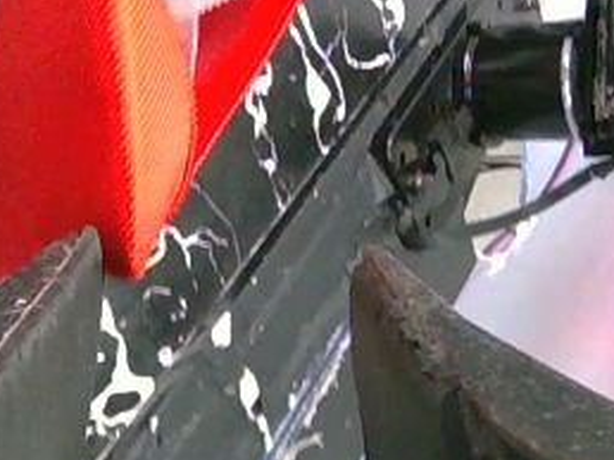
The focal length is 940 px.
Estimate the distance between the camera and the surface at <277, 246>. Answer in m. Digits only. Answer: 0.383
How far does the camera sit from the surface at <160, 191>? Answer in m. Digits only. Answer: 0.160
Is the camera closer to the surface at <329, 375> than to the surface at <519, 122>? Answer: yes
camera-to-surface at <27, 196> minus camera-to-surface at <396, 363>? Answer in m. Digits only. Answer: 0.063
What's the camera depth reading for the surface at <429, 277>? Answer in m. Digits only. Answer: 0.486
